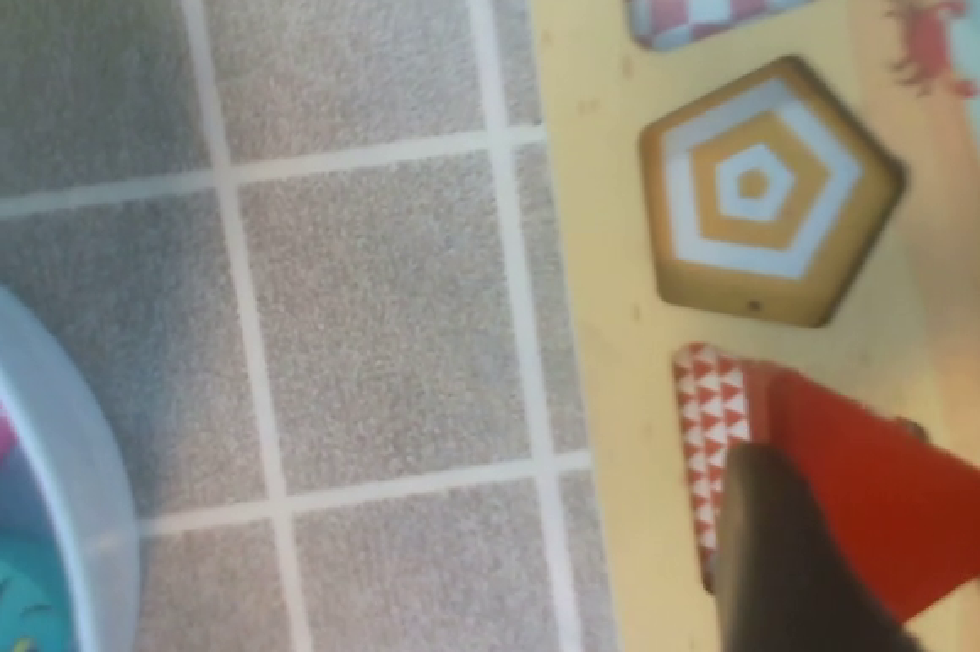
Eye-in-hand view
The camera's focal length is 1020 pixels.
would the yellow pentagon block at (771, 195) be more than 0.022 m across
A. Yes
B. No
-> A.
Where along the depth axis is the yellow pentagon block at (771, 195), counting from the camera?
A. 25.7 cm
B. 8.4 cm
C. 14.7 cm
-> C.
